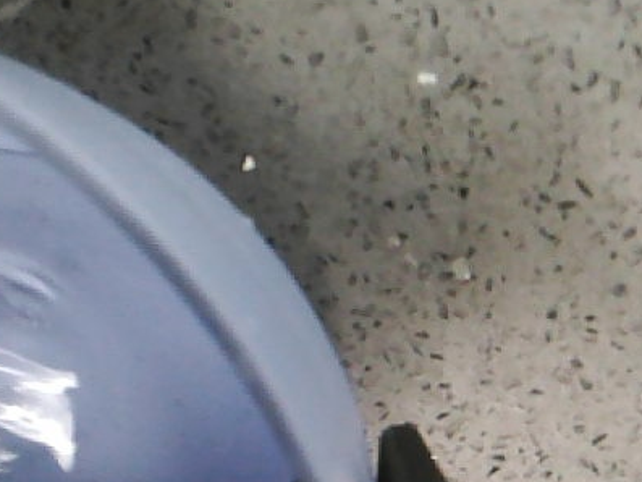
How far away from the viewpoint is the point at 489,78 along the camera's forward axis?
0.464 ft

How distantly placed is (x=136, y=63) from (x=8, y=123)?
0.065 metres

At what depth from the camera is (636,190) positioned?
138 mm

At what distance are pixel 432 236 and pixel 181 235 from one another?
2.51 inches

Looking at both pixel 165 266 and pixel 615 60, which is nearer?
pixel 165 266

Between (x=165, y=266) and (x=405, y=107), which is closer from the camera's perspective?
(x=165, y=266)

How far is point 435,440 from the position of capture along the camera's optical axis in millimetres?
155

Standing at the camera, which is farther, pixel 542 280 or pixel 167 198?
pixel 542 280

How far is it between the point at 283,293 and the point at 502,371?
2.30 inches

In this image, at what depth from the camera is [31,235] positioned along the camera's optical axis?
6.09 inches

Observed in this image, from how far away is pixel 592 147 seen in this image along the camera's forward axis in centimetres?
13.9

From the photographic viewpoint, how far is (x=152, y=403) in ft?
0.505

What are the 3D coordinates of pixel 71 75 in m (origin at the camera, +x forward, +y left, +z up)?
(0.159, 0.048, 0.032)

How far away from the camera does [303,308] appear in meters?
0.116

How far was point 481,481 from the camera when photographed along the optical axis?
15.4cm

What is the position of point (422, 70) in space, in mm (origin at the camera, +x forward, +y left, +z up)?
(144, -19, 31)

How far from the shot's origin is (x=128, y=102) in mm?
158

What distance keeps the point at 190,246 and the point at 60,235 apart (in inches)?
2.54

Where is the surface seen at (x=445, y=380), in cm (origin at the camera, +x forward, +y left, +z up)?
(15.3, -2.4, -2.7)

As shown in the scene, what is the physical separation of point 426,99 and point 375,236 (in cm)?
2.7

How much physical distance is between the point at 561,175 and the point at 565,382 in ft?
0.129
